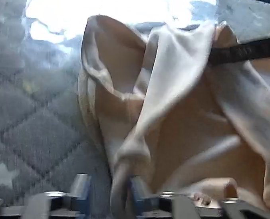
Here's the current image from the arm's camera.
farther from lens, the spot at pixel (265, 72) or the cream garment at (192, 117): The spot at pixel (265, 72).
depth order the spot at pixel (160, 206) vs the spot at pixel (50, 59) - farther: The spot at pixel (50, 59).
camera depth of the spot at pixel (228, 208): 92 mm.
nearer to lens (the spot at pixel (119, 132) / the spot at pixel (26, 60)): The spot at pixel (119, 132).
